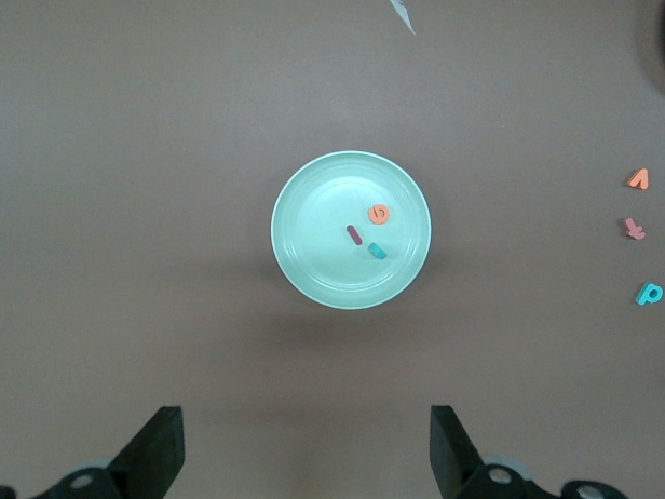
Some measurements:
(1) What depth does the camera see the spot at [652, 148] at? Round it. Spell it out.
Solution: Fifty-two centimetres
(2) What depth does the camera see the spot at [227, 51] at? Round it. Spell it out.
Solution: Fifty-one centimetres
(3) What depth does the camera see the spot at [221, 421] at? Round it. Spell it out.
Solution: Fifty-nine centimetres
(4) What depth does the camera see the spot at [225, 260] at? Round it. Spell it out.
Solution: Fifty-five centimetres
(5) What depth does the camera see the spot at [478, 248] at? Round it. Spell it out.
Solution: Fifty-four centimetres
